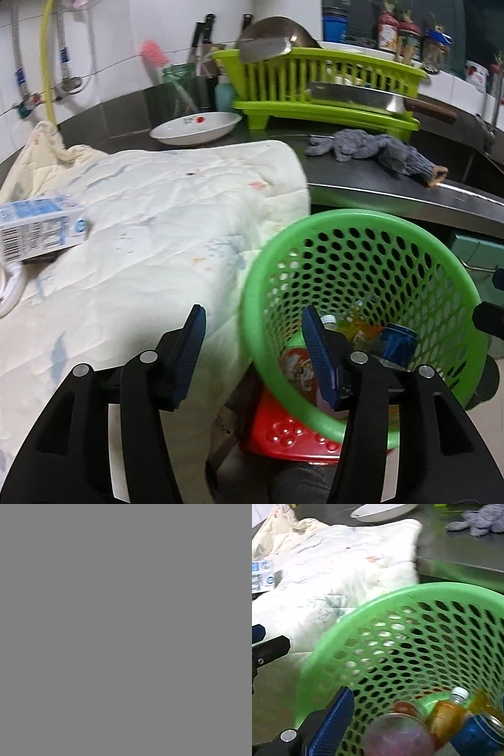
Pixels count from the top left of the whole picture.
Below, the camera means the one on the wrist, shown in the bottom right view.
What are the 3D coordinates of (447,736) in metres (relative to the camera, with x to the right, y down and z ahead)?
(0.098, 0.160, 0.306)

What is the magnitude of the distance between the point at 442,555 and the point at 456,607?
74 millimetres

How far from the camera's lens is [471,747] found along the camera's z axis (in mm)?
228

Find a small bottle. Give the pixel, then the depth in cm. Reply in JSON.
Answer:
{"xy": [450, 713], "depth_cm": 33.3}

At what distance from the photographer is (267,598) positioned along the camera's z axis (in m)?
0.374

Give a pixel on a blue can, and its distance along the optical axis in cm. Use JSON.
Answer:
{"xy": [480, 735], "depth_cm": 22.6}

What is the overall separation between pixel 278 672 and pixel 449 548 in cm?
28.4

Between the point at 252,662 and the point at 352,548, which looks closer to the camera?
the point at 252,662

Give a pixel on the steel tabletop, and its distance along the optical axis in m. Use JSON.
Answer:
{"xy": [502, 569], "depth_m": 0.223}

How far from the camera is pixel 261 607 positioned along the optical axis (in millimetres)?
363

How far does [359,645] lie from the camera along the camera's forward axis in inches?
12.61

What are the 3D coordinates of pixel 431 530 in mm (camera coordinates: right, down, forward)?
(85, -168, 356)

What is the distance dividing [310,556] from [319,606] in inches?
7.67

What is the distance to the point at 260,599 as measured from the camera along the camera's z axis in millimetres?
389

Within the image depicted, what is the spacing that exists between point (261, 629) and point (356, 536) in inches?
10.90

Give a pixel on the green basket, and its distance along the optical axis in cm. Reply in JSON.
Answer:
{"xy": [427, 614], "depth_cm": 31.5}

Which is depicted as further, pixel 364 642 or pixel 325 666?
pixel 364 642

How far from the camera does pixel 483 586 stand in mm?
254

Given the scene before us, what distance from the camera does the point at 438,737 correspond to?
30.9 cm

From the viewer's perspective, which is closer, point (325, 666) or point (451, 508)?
point (325, 666)

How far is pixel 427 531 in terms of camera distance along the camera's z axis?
36.1cm

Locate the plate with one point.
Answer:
(387, 507)
